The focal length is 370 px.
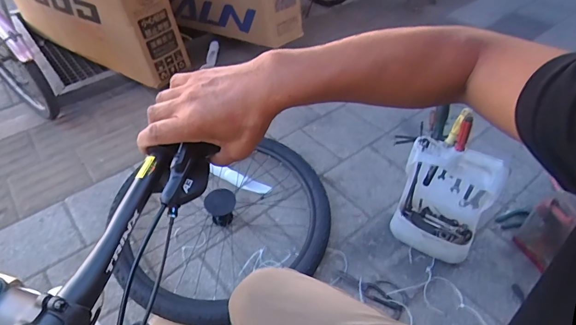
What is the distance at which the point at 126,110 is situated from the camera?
156.9 cm

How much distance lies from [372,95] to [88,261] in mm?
316

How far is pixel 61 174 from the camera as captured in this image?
1.301m

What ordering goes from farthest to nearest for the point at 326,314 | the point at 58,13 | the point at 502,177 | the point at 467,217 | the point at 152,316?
1. the point at 58,13
2. the point at 467,217
3. the point at 502,177
4. the point at 152,316
5. the point at 326,314

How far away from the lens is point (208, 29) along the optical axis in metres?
2.079

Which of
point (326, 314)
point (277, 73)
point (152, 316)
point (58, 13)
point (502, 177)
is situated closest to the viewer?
point (277, 73)

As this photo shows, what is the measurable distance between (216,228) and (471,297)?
30.33 inches

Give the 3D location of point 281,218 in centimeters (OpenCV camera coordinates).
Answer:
(-1.9, 17.4, 114.9)

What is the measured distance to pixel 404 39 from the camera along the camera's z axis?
0.383m

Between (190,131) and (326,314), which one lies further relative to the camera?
(326,314)

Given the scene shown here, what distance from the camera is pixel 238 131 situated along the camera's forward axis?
38.0 centimetres

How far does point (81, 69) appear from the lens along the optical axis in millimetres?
1970

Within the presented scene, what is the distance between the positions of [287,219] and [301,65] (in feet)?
2.704

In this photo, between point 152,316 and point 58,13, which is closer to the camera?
point 152,316

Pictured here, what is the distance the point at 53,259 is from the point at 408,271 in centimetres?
102.4

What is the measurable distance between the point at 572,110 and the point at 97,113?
1.645 meters

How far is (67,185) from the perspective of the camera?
4.165 ft

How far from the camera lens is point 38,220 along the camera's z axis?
3.791 feet

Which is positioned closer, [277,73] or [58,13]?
[277,73]

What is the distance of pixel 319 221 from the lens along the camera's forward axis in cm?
111.9

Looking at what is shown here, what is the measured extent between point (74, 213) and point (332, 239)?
818 millimetres

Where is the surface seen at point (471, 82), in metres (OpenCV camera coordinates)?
(0.189, -0.082, 0.382)

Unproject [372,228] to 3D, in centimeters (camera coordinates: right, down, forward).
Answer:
(27.9, 21.7, 122.2)
